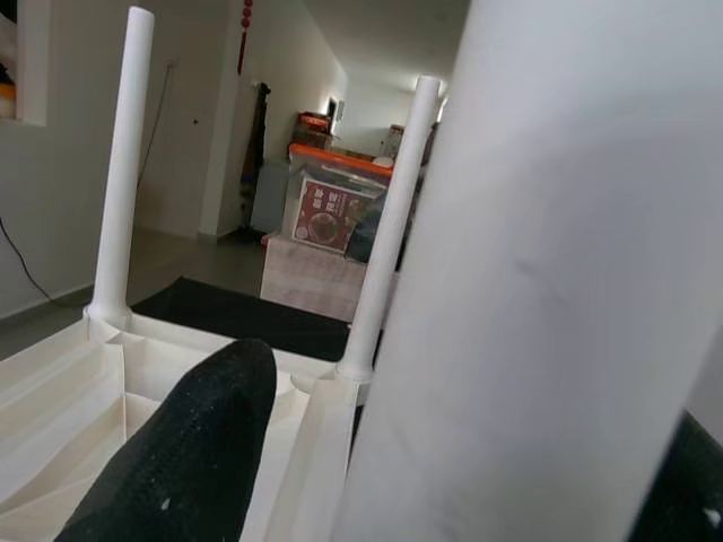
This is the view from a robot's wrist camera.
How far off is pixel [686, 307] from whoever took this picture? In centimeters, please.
6.2 cm
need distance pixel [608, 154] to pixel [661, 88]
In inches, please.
0.5 in
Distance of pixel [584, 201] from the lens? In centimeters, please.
6.1 cm
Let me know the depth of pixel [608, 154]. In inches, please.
2.5 in
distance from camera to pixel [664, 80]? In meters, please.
0.063 m
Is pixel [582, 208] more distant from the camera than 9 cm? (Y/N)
N
